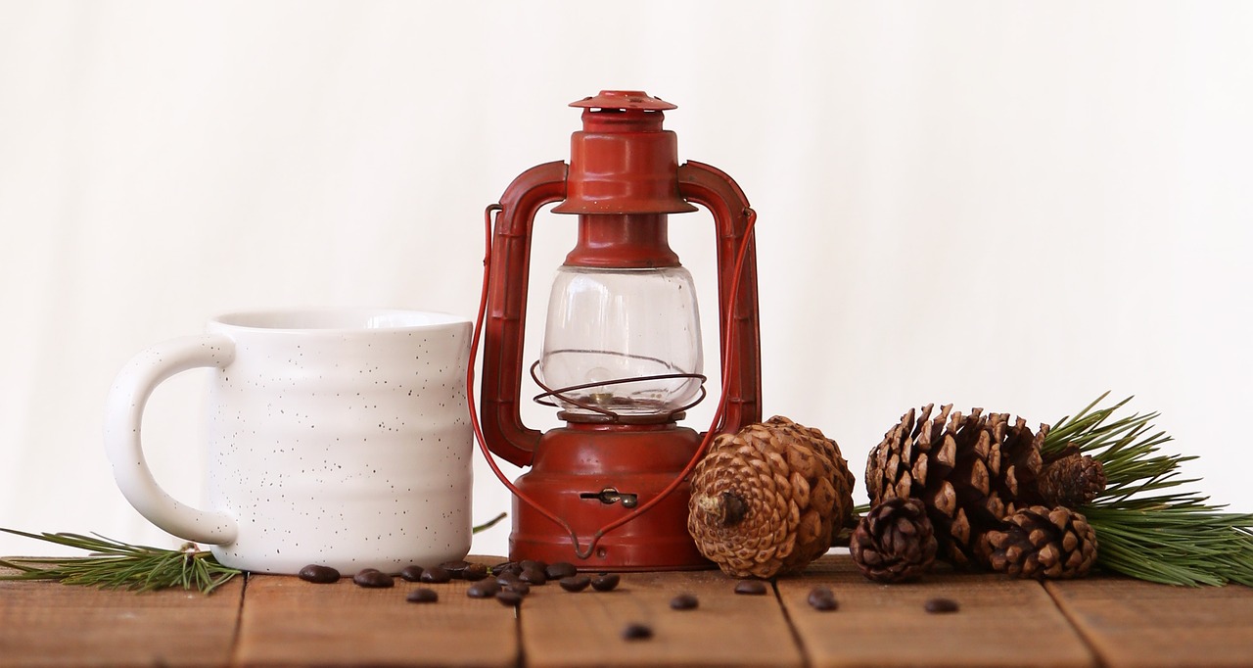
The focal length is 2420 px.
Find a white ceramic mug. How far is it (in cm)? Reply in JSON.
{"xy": [316, 438], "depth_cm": 87.1}
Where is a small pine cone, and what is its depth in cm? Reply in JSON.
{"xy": [768, 499], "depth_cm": 85.9}
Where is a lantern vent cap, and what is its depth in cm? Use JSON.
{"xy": [625, 102], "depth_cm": 89.4}
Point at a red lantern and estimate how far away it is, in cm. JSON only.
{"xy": [617, 342], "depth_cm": 92.5}
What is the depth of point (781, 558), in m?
0.860
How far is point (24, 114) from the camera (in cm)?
120.9
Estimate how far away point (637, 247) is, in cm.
90.5
